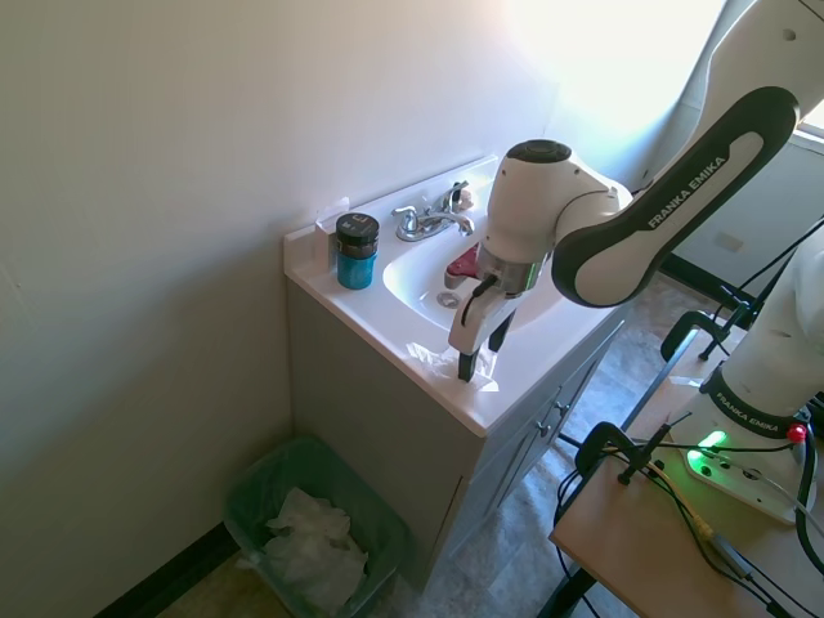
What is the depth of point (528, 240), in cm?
60.4
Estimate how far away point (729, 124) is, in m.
0.443
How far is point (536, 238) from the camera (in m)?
0.605
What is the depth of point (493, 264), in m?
0.636
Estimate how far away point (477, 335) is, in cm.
64.7
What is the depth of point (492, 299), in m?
0.644
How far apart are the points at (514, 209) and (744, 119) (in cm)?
22.7
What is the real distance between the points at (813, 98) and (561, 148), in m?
0.222
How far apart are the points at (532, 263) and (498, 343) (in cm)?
20.8
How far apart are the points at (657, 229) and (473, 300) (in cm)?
21.7
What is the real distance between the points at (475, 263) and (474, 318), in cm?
8.3
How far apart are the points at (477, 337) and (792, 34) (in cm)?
42.1
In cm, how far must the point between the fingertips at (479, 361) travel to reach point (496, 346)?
4.0
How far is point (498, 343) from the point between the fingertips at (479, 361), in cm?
4.4
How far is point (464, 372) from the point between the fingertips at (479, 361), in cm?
5.2
